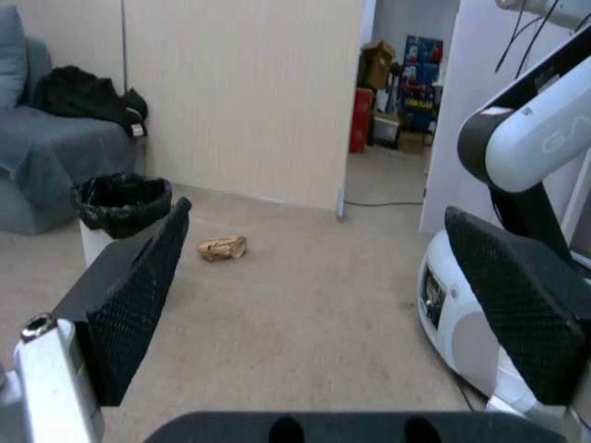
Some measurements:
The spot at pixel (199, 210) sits 5 feet from the camera.
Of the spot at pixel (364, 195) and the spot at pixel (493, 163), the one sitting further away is the spot at pixel (364, 195).
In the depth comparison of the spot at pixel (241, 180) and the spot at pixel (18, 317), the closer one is the spot at pixel (18, 317).
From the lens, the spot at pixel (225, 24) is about 5 feet away.
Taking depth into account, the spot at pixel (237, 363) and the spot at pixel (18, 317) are 2 feet apart.
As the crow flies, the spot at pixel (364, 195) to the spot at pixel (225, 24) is 4 feet.
